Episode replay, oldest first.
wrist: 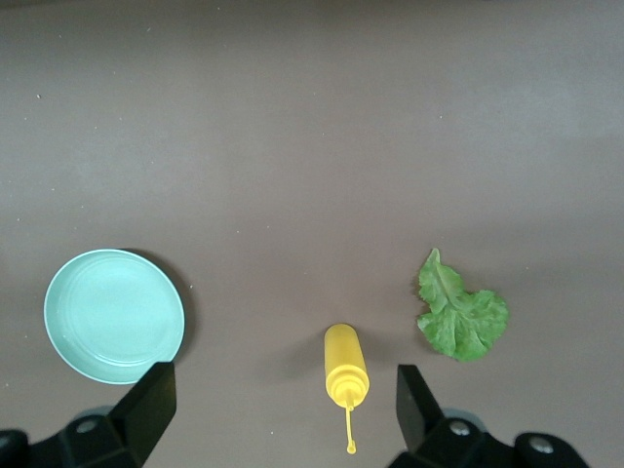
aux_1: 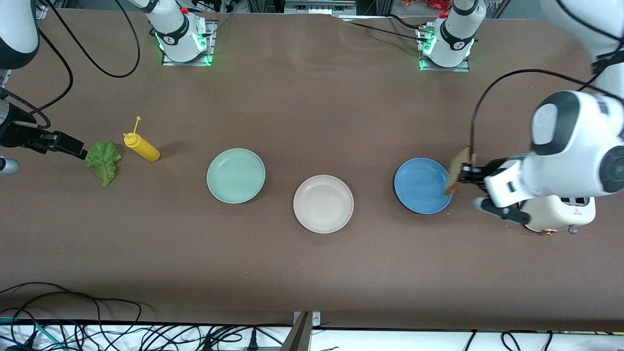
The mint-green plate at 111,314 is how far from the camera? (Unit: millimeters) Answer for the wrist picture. 543mm
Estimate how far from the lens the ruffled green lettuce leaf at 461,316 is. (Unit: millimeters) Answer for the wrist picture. 531mm
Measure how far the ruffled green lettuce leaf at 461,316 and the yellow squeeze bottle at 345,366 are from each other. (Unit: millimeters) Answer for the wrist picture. 210mm
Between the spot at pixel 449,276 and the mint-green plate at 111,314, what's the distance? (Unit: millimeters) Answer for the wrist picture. 484mm
